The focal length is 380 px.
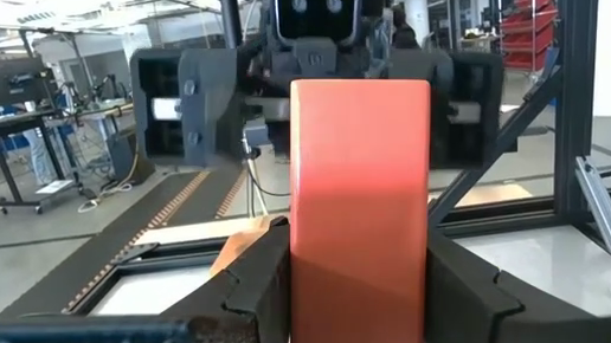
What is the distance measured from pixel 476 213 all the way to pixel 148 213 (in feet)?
9.860

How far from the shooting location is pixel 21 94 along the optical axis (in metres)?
3.545

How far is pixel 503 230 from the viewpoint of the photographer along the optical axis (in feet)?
1.843

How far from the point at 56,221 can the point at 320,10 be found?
12.661 feet

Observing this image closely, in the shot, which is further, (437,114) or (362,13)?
(362,13)

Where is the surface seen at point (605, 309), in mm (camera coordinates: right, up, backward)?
(315, -145, -390)

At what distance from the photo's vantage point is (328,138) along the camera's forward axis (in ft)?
0.272

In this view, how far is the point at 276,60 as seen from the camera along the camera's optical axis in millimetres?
205

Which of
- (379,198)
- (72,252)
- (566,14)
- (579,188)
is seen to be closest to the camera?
(379,198)

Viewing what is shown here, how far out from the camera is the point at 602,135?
10.579 ft

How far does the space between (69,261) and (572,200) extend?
2.865 meters

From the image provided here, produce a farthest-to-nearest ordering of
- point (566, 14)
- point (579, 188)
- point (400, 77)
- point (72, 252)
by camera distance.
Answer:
point (72, 252) → point (579, 188) → point (566, 14) → point (400, 77)

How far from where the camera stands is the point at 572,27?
0.466 m

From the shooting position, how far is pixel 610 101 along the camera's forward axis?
3553mm

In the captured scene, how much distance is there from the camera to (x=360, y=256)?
8.3cm

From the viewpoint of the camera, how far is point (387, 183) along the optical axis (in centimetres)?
8.1

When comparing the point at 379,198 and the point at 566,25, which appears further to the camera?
the point at 566,25

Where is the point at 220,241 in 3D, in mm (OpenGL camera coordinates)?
(-144, -120, -660)

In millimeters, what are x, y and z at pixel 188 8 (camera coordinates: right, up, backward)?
(-1424, 1992, -4702)

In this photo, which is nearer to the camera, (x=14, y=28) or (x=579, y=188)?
(x=579, y=188)

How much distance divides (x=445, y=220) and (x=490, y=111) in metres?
0.450

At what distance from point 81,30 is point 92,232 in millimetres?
2834

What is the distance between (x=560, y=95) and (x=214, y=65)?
501 millimetres
